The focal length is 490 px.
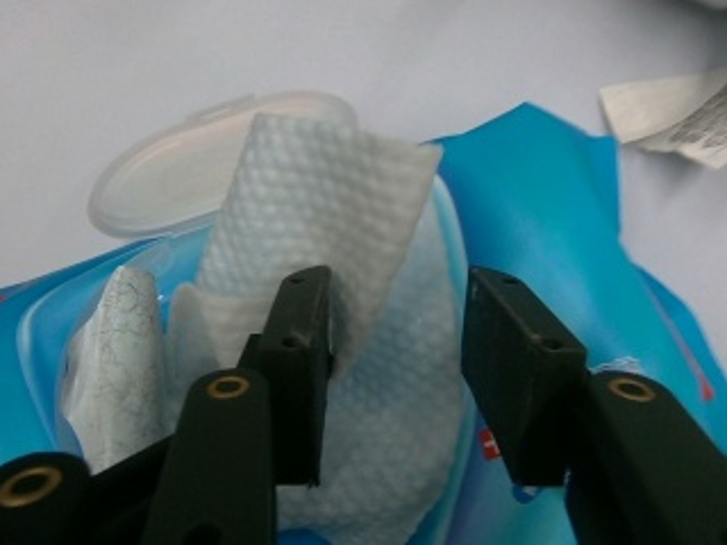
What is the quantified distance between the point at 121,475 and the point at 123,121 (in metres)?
0.219

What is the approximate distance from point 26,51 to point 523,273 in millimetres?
285

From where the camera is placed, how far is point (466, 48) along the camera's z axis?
21.7 cm

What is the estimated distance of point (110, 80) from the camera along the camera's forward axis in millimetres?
243

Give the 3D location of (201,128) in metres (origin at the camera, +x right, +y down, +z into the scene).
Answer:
(-0.075, -0.067, 0.227)

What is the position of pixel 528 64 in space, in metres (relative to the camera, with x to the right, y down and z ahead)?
(0.070, -0.089, 0.210)

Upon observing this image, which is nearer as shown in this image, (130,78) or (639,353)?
(639,353)

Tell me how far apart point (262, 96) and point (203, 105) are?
2.9 cm

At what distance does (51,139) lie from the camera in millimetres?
239

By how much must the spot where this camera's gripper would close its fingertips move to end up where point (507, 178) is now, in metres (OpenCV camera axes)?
(0.030, -0.032, 0.015)

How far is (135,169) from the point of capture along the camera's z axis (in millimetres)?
227

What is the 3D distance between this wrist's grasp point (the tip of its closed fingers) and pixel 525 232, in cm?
3.8

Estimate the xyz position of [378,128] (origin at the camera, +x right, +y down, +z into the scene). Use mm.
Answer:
(6, -62, 213)

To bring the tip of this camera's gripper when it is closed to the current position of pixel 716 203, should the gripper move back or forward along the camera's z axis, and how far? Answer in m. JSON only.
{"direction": "forward", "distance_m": 0.068}

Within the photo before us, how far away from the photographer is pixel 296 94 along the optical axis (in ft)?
0.734

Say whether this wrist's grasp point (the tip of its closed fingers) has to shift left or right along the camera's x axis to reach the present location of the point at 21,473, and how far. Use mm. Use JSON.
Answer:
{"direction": "left", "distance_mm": 47}

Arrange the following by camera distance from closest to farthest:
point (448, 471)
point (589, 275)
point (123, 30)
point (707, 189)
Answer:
point (448, 471)
point (589, 275)
point (707, 189)
point (123, 30)

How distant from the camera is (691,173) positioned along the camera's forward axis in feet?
0.611

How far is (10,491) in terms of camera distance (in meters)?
0.053

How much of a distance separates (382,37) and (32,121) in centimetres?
18.0

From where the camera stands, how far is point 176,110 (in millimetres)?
232

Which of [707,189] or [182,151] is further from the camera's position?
[182,151]

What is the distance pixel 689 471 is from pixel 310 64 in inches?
8.60

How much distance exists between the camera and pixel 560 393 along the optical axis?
0.072m

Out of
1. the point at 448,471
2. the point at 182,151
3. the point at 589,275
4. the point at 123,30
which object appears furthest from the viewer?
the point at 123,30

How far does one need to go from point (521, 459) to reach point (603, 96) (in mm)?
176
